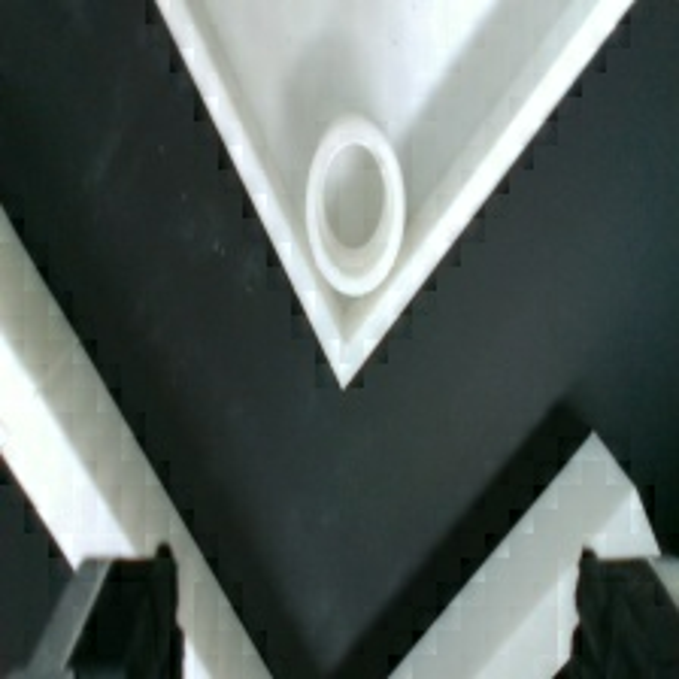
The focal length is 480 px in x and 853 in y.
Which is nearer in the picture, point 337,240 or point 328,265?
point 328,265

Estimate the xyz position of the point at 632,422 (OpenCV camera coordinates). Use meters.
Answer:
(0.121, 0.021, 0.202)

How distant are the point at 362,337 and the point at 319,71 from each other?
0.057 meters

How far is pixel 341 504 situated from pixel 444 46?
0.361 ft

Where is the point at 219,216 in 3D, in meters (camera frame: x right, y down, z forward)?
(-0.047, -0.025, 0.182)

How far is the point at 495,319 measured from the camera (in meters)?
0.192

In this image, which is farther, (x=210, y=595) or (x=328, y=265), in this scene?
(x=210, y=595)

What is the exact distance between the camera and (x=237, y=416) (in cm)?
19.5

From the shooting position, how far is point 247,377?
192 millimetres

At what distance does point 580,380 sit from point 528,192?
0.051 metres

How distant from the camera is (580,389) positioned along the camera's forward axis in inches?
7.82

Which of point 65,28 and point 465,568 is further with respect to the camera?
point 465,568

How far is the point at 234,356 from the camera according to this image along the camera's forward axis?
0.191 meters

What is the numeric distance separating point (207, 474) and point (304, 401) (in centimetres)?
4.4

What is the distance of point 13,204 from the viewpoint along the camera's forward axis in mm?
178

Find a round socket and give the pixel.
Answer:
[356,207]

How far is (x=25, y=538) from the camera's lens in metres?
0.201

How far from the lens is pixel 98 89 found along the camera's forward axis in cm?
17.3
